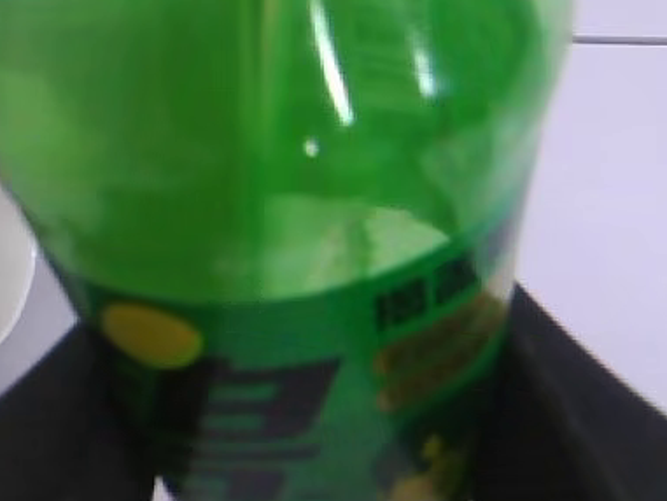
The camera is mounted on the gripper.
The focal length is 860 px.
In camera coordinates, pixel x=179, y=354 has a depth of 9 cm.
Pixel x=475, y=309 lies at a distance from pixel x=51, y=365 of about 5 cm.
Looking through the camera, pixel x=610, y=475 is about 7 cm away.
